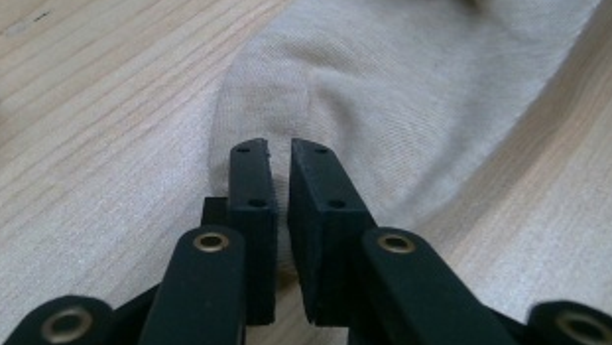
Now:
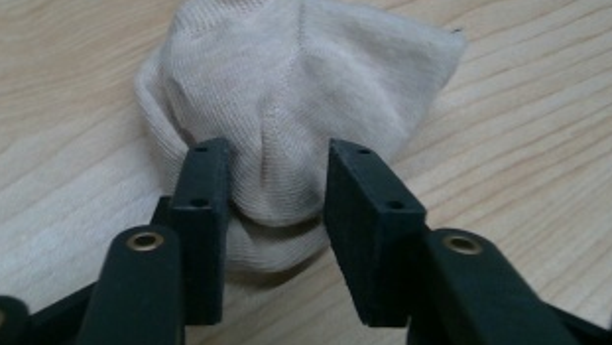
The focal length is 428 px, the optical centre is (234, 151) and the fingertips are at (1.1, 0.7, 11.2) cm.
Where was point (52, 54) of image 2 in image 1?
out of view
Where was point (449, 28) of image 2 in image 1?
[37, 14]
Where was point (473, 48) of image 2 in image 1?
[60, 29]
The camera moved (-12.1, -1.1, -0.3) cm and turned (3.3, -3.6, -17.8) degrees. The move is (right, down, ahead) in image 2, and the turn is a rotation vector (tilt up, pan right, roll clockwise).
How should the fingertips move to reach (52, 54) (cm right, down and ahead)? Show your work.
In image 1: out of view, so can't triangulate
Depth by eye: about 13.4 cm
Right of the camera = (x - centre x) * depth / focal length = (52 - 234) * 13.4 / 428 = -5.7 cm
Down from the camera = (y - centre y) * depth / focal length = (54 - 151) * 13.4 / 428 = -3.0 cm
From the fingertips = (right, down, depth) - fingertips = (-5.7, -3.0, 13.4) - (1.1, 0.7, 11.2) = (-6.8, -3.7, 2.2) cm
Between the fingers? no
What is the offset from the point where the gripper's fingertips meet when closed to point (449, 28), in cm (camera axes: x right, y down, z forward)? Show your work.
In image 1: (37, 14)
Lens distortion: small
Without the rotation = (37, 14) rotated by (-3.3, 3.6, 17.8) degrees = (117, -4)
Parallax in x = 117 - 449 = -332 px
Pixels from centre = 117 - 234 = -117 px
Depth = (focal length * move right - pixels from centre * move ahead) / parallax = (428 * (-12.1) - (-117) * (-0.3)) / (-332) = (-5178.8 - 35.1) / (-332) = -5213.9 / (-332) = 15.7 cm
Right of the camera = (x - centre x) * depth / focal length = (449 - 234) * 15.7 / 428 = 7.9 cm
Down from the camera = (y - centre y) * depth / focal length = (28 - 151) * 15.7 / 428 = -4.5 cm
From the fingertips = (right, down, depth) - fingertips = (7.9, -4.5, 15.7) - (1.1, 0.7, 11.2) = (6.8, -5.2, 4.5) cm
Between the fingers? no
